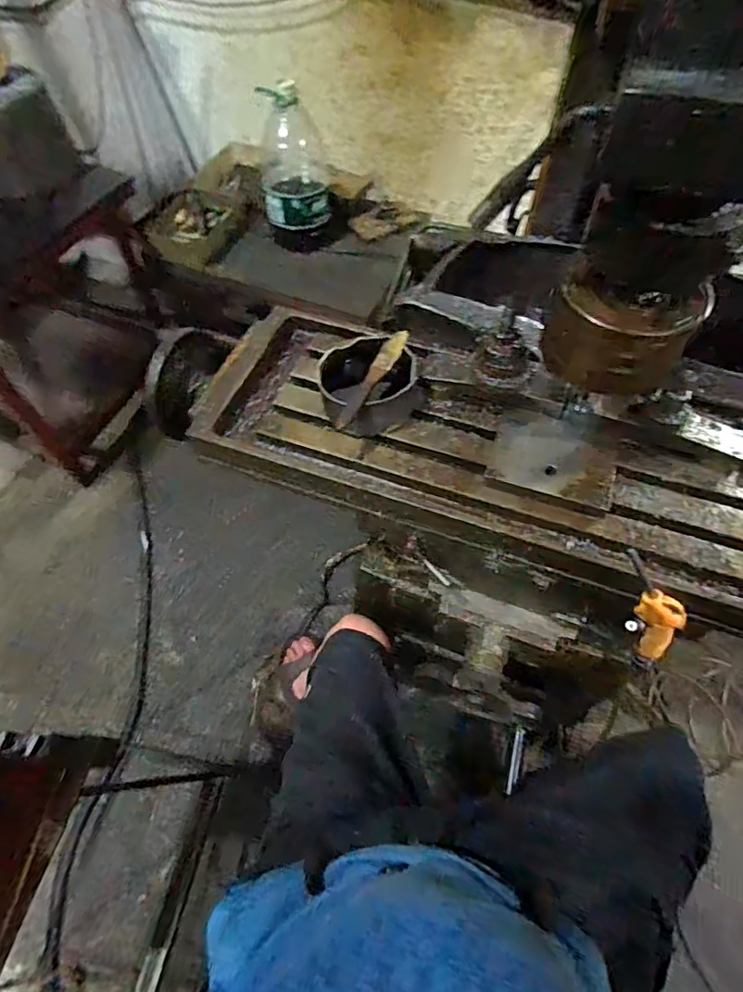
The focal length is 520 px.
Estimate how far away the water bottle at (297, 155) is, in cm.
135.6
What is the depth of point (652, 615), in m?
0.533
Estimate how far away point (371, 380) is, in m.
0.575
